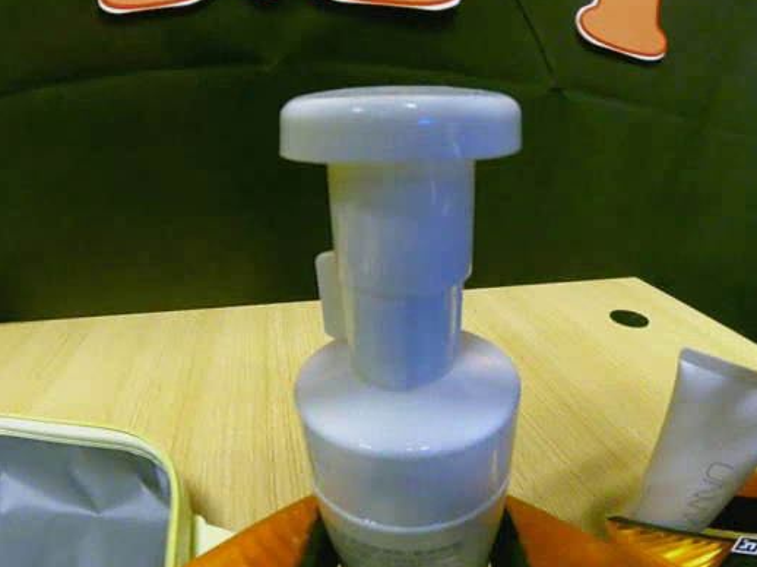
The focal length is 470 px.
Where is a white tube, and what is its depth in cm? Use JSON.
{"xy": [732, 409], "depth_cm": 15.6}
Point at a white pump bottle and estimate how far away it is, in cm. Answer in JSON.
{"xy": [408, 387], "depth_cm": 8.9}
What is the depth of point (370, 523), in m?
0.09
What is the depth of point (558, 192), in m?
0.60
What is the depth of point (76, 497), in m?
0.24
